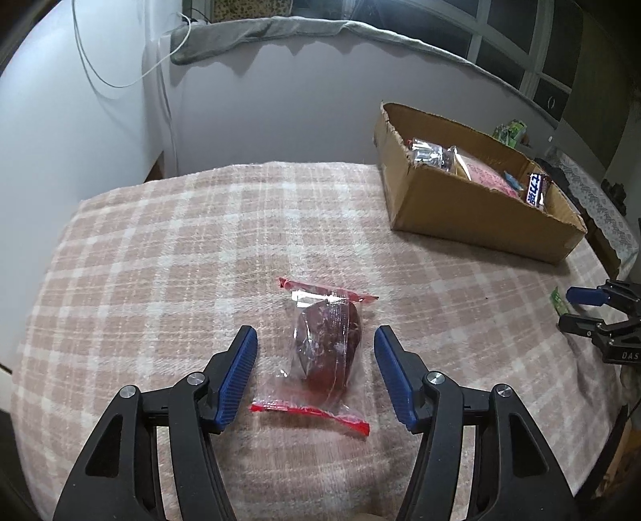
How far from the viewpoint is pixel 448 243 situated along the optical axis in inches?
7.53

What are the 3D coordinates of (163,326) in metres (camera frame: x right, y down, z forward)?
(-0.092, 0.036, 0.126)

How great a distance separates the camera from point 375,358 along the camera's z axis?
12.9 centimetres

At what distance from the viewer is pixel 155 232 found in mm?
169

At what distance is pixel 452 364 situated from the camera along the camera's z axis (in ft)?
0.417

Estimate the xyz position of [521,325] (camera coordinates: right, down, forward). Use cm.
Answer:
(16.9, 4.8, 14.6)

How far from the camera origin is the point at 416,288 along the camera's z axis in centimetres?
16.0

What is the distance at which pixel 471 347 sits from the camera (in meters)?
0.134

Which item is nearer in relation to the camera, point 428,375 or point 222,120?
point 428,375

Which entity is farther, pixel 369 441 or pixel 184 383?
pixel 369 441

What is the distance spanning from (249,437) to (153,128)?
654mm

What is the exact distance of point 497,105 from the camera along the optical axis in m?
0.554

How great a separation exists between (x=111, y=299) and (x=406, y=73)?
0.759m

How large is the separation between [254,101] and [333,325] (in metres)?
0.602

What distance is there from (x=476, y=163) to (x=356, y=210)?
0.158 m

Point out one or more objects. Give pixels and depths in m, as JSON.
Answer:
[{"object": "plaid cloth", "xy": [180, 261], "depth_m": 0.155}, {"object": "dark cake", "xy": [327, 349], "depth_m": 0.105}, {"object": "box", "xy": [473, 217], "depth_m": 0.164}]

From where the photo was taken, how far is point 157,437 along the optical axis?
0.277 feet

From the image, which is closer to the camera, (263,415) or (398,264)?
(263,415)
